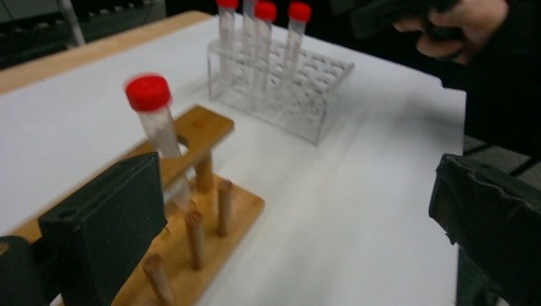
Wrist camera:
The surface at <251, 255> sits 216 millimeters from the camera.
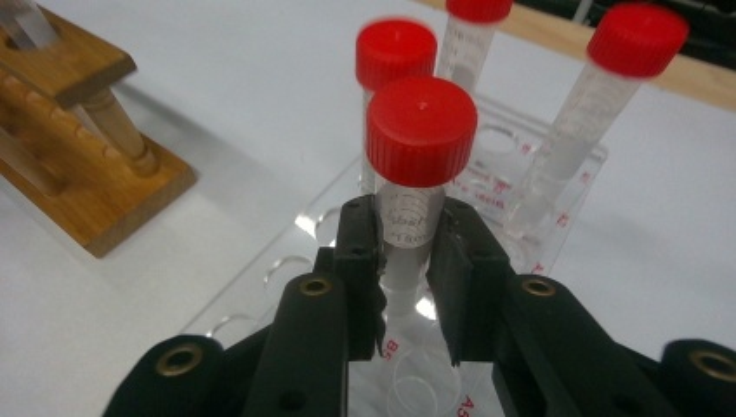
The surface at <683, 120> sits 264 millimeters from the camera.
